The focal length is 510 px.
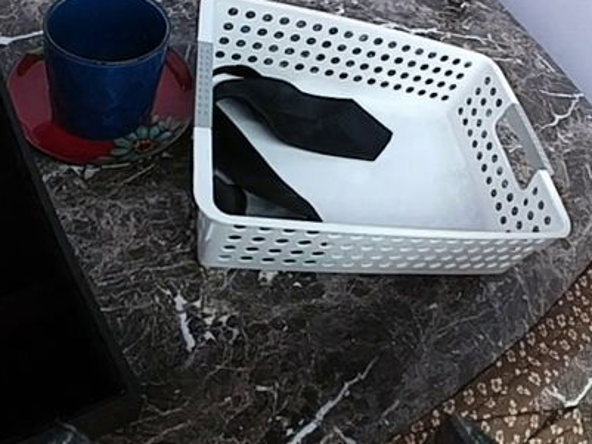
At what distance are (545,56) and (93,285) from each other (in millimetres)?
716

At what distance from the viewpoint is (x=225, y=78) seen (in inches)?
16.61

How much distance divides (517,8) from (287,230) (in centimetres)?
76.0

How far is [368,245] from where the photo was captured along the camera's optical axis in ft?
1.07

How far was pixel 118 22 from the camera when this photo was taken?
1.129ft

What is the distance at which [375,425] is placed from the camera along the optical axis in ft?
1.06

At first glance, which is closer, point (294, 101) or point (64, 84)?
point (64, 84)

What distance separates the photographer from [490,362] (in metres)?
0.38

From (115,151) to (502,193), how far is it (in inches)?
13.05

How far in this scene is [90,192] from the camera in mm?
343

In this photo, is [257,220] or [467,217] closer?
[257,220]

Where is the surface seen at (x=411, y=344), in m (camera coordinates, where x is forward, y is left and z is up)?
(0.365, -0.086, -0.091)

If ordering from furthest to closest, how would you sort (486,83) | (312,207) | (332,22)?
(486,83)
(332,22)
(312,207)

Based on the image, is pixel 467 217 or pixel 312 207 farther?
pixel 467 217

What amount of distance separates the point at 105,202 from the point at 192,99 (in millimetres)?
114

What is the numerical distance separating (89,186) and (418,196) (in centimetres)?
27.5

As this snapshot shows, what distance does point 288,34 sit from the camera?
0.41m

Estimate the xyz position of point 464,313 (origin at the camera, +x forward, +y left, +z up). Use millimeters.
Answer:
(396, -138, -75)

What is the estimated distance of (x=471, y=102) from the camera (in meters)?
0.48

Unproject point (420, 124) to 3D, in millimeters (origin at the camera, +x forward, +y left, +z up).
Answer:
(491, -125, 96)

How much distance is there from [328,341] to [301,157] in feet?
0.51

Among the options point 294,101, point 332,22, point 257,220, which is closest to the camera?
point 257,220

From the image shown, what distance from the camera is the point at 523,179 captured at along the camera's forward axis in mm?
514
